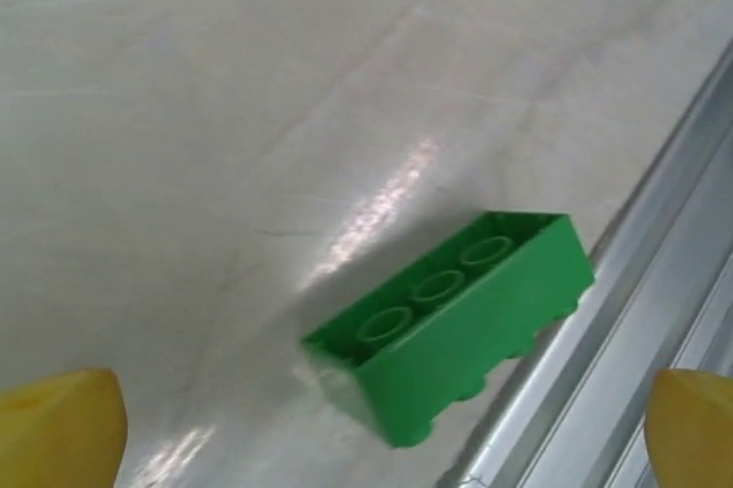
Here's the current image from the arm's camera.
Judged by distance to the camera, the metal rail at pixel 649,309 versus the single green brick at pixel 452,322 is farther.
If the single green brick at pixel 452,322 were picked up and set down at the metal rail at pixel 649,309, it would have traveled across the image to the right.
